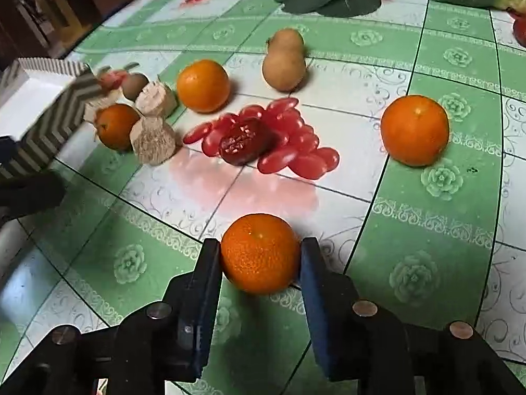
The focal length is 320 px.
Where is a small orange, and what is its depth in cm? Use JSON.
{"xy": [260, 252], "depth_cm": 10.6}
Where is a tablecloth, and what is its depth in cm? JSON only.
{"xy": [433, 214], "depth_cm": 12.1}
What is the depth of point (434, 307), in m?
0.099
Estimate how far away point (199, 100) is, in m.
0.190
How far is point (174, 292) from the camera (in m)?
0.088
